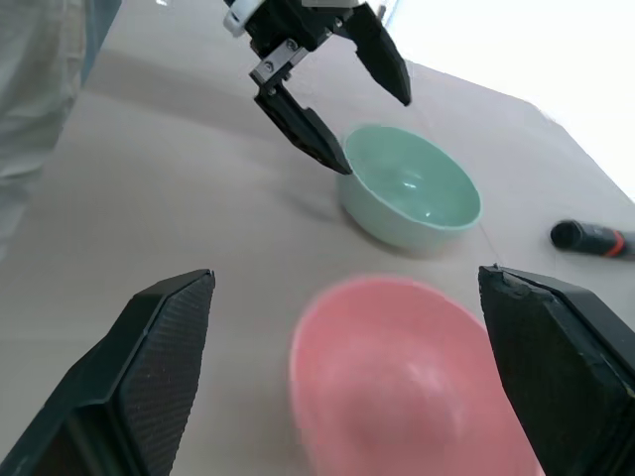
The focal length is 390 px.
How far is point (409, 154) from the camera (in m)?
0.38
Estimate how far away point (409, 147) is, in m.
0.38
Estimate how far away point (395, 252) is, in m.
0.34
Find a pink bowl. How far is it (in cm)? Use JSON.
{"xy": [398, 396], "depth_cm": 23.9}
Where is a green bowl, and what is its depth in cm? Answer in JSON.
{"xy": [407, 192], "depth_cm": 37.8}
